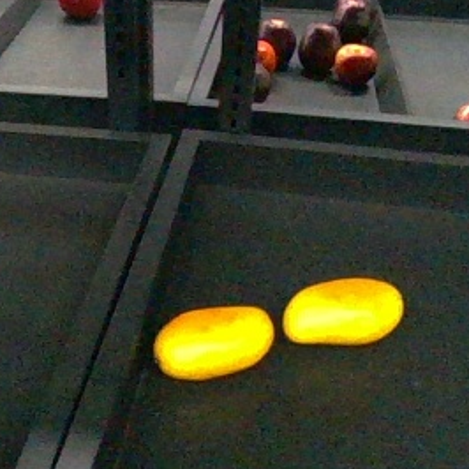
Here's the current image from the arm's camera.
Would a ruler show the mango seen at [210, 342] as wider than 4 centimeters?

Yep.

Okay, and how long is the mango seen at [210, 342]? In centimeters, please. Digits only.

11.6

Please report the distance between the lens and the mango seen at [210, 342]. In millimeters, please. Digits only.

635

